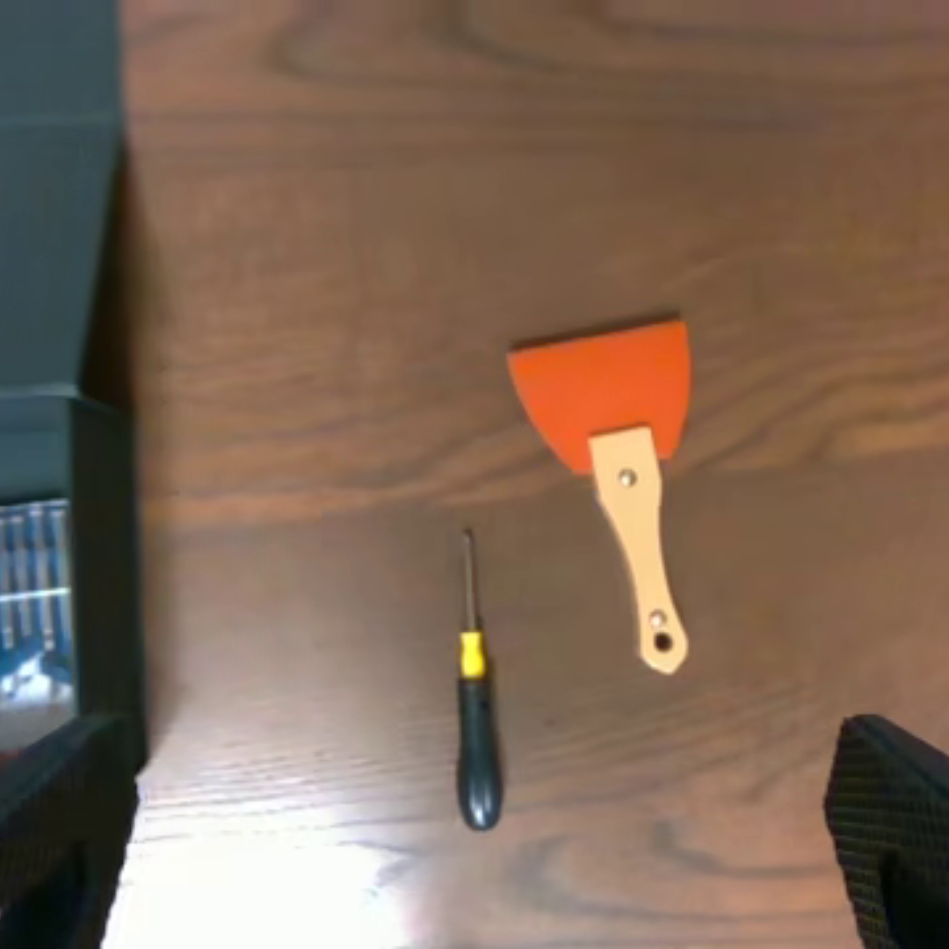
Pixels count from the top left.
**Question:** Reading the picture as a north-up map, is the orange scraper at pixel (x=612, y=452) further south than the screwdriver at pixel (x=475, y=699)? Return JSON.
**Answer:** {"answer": "no"}

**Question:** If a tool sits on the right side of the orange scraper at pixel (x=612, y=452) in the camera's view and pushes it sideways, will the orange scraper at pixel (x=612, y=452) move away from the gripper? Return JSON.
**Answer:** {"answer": "no"}

